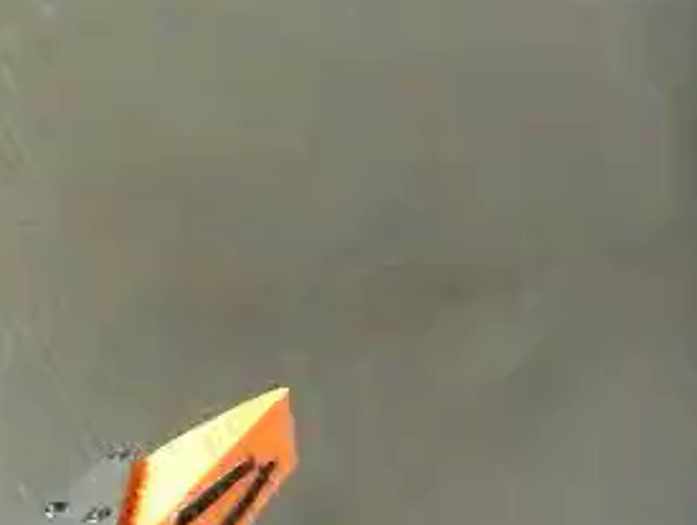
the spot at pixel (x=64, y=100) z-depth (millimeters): 217
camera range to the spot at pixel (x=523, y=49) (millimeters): 338
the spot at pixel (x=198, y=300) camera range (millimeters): 264
